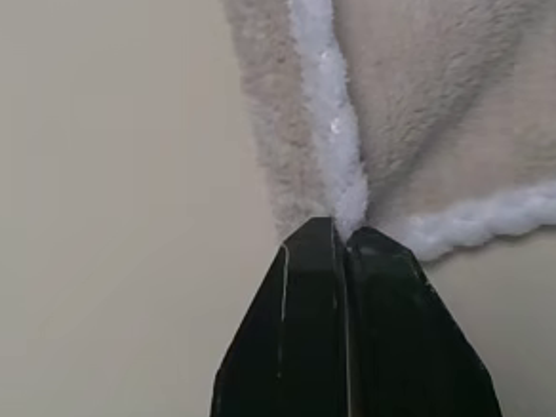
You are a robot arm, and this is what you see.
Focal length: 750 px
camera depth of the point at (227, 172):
0.158 m.
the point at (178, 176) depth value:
0.157 m.
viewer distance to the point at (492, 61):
0.146 m.
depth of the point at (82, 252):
0.155 m.
